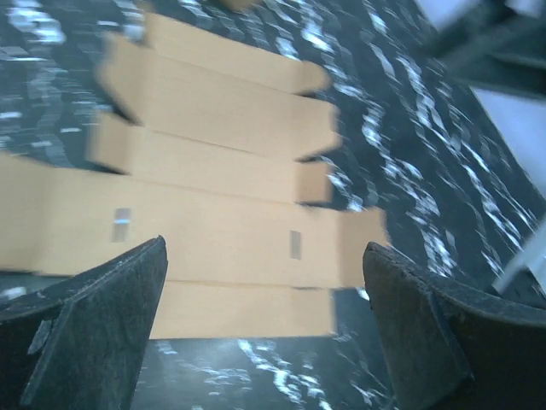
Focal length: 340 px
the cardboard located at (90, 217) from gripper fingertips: 21 cm
